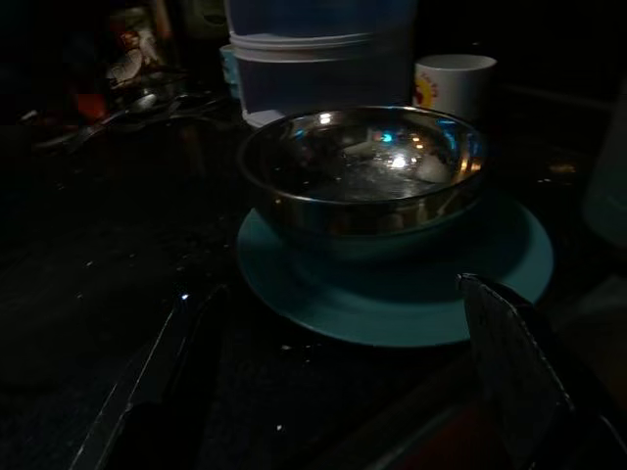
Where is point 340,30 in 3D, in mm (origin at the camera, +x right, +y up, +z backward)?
(30, 214, -426)

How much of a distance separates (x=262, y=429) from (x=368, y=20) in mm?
398

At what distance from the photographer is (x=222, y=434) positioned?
19.5 centimetres

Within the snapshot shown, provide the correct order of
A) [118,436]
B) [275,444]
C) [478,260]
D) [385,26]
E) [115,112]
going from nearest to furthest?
[118,436] → [275,444] → [478,260] → [385,26] → [115,112]

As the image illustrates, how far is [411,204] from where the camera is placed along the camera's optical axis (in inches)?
8.28

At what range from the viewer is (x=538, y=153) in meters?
0.426

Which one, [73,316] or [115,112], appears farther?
[115,112]

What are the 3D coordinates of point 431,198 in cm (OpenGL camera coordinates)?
(6.4, 1.6, -21.3)

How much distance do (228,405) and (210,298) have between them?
14.3 cm

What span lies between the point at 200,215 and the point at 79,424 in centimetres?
20.5

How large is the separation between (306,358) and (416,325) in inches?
2.63

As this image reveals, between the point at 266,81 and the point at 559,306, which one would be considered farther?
the point at 266,81

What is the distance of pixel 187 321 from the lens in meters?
0.082

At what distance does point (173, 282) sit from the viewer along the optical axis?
0.295 meters

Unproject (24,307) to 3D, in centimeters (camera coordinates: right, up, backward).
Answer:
(-20.7, -5.7, -28.3)

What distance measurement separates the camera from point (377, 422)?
201mm

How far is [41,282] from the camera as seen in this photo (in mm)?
306

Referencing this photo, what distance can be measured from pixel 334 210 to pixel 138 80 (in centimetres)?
65.5

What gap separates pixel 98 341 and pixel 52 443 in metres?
0.070

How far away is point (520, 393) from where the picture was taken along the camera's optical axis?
78mm

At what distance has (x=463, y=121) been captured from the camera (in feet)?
0.921

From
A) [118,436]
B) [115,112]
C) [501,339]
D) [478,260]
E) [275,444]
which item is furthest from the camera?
[115,112]
